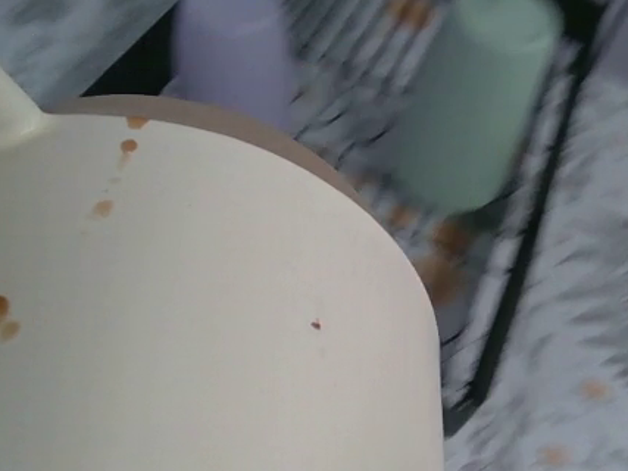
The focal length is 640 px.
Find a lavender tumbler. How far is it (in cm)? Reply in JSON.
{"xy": [230, 37], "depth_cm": 34.8}
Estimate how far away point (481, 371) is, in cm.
36.5
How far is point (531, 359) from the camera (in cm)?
43.2
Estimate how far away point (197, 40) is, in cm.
35.2
